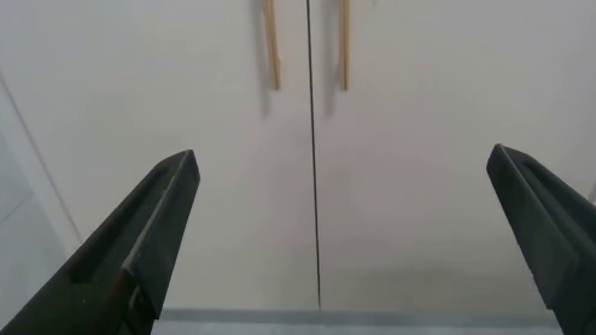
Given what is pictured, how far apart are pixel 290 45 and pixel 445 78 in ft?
0.634

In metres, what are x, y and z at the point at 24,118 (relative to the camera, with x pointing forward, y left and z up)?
(0.560, 0.378, 0.067)

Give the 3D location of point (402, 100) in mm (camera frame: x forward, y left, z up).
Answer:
(495, -134, 85)

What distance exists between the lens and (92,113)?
546mm

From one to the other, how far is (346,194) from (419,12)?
10.67 inches

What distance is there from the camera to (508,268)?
25.79 inches

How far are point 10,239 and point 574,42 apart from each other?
2.632ft

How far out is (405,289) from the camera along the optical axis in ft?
2.319

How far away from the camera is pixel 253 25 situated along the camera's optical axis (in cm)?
45.8

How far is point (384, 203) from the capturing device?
594 millimetres

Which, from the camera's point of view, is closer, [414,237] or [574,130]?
[574,130]

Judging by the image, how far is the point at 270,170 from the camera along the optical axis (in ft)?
1.886

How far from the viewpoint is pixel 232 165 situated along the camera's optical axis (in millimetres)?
576

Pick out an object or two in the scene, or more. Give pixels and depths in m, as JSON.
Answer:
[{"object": "white double cabinet doors", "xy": [438, 174], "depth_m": 0.555}]

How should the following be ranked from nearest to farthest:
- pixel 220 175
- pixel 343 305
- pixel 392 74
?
pixel 392 74, pixel 220 175, pixel 343 305

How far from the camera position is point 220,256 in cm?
69.1

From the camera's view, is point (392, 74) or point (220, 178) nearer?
point (392, 74)

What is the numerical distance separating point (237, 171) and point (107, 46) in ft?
0.749
